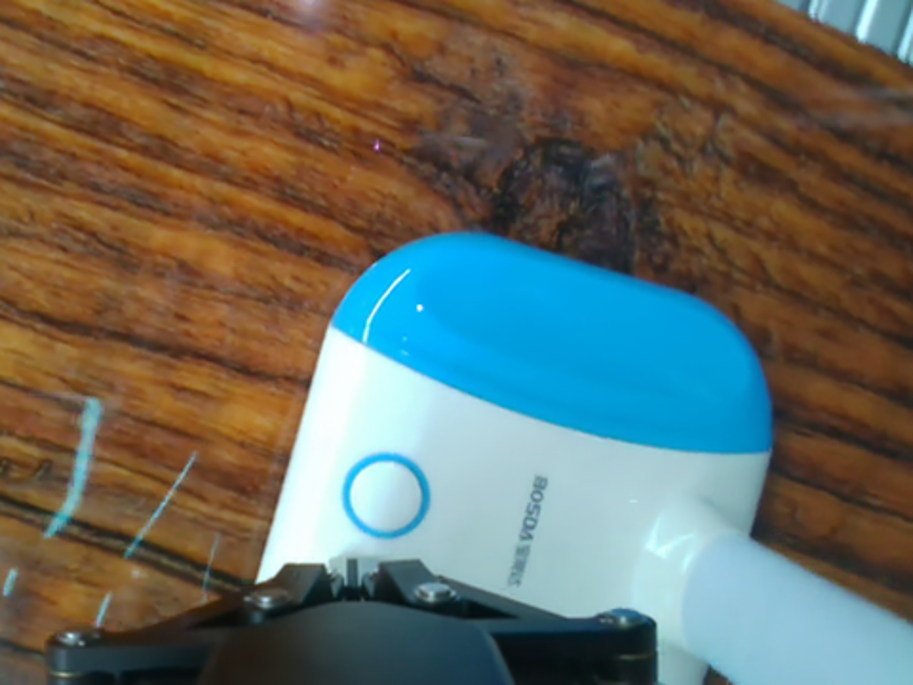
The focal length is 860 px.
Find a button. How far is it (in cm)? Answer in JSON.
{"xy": [387, 493], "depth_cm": 26.0}
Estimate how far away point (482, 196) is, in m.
0.290
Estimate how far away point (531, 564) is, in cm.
26.6
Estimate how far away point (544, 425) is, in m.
0.266
